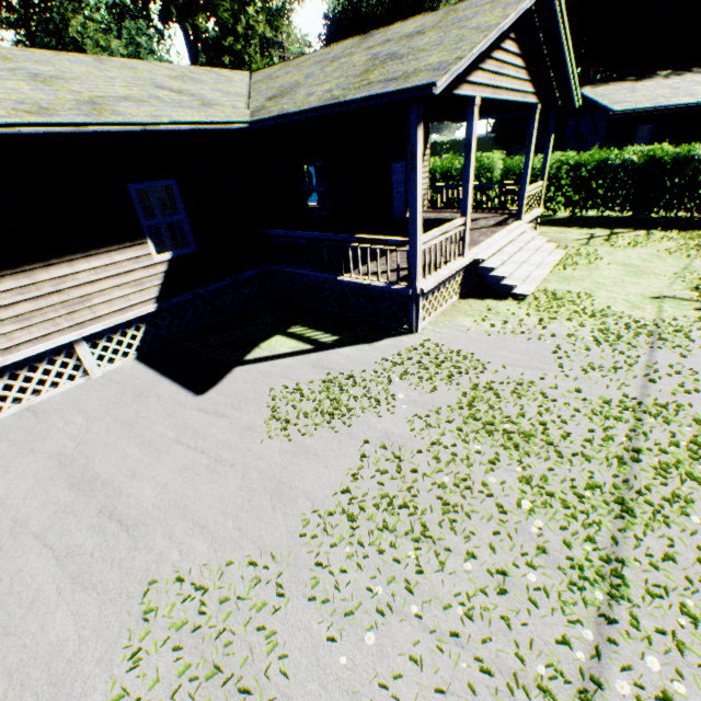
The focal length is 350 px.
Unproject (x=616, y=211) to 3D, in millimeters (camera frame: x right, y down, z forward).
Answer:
(11971, -6245, 15797)

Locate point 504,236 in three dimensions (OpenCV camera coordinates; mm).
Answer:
(4765, -3544, 10852)

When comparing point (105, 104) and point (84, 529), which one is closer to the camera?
point (84, 529)

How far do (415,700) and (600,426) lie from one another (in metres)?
4.16

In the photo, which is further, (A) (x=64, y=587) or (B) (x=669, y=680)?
(A) (x=64, y=587)

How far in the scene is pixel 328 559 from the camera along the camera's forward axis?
3.66 meters

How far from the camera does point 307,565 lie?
12.0 feet

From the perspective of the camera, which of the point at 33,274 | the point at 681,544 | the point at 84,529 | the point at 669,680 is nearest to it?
the point at 669,680

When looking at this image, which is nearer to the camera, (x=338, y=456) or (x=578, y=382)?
(x=338, y=456)

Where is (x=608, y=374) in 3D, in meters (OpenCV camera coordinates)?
(4.44, 0.41, 6.03)

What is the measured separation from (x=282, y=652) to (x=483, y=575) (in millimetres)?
1977

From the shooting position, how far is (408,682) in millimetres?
2789

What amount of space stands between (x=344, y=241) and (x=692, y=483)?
10807mm

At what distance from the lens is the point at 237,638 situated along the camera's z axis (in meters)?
3.16

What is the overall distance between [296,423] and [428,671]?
3.43 meters

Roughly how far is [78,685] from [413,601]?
2950 mm

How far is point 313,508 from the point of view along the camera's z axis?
4.25 m

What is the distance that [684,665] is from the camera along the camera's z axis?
2.73 m

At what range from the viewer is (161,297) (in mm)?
8195

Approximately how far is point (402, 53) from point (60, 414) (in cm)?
961

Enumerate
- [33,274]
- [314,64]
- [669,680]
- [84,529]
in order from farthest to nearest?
[314,64] > [33,274] > [84,529] > [669,680]

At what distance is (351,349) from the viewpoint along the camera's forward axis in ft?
24.9

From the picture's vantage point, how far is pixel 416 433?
518 cm
